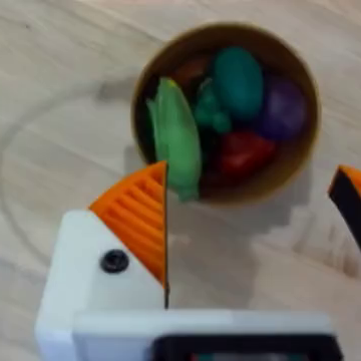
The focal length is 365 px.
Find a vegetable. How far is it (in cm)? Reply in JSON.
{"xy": [176, 137], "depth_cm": 28.3}
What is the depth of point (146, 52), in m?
0.383
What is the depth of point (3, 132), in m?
0.388
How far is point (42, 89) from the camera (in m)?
0.387
